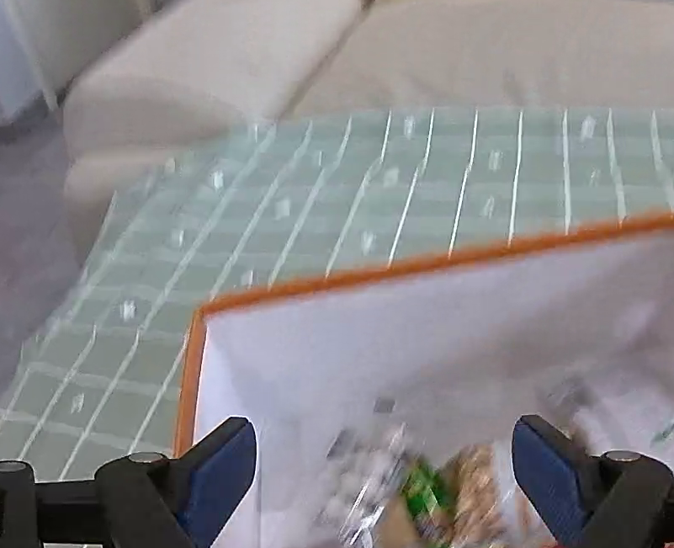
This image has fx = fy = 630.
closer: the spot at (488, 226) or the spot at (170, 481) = the spot at (170, 481)
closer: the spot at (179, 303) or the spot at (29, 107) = the spot at (179, 303)
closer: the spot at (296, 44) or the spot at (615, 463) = the spot at (615, 463)
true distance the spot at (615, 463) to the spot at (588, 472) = 0.2 inches
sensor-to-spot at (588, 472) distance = 3.9 inches
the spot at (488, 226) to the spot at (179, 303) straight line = 10.4 inches
